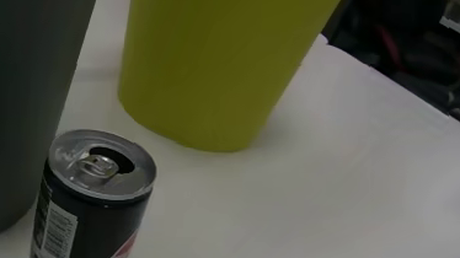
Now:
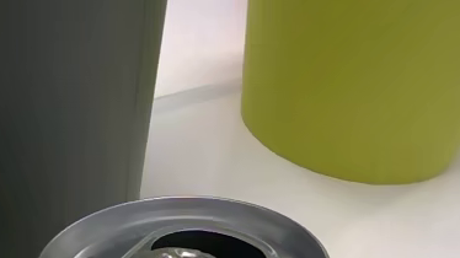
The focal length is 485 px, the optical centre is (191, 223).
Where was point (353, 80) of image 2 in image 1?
[190, 81]
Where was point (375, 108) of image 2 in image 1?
[203, 100]
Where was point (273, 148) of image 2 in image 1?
[138, 119]
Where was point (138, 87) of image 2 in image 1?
[70, 73]
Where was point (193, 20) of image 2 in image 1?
hidden
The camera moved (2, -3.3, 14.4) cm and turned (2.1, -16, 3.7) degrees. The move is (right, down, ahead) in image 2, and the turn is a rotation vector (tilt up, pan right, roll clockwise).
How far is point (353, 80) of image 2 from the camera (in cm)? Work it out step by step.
Match in image 1: (190, 81)
Lens distortion: small
With the camera's turn undone = (190, 81) rotated by (-2.1, 16, -3.7) degrees = (319, 91)
Disparity in x = 319 − 353 = -34 px
Pixels from centre = 319 − 191 = 128 px
Depth = (focal length × move right − pixels from centre × move ahead) ÷ disparity = (485 × 2 − 128 × 14.4) ÷ (-34) = (970 − 1843.2) ÷ (-34) = -873.2 ÷ (-34) = 25.7 cm
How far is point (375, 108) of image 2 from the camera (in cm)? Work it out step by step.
Match in image 1: (203, 100)
Lens distortion: small
With the camera's turn undone = (203, 100) rotated by (-2.1, 16, -3.7) degrees = (334, 109)
Disparity in x = 334 − 375 = -41 px
Pixels from centre = 334 − 191 = 143 px
Depth = (focal length × move right − pixels from centre × move ahead) ÷ disparity = (485 × 2 − 143 × 14.4) ÷ (-41) = (970 − 2059.2) ÷ (-41) = -1089.2 ÷ (-41) = 26.6 cm
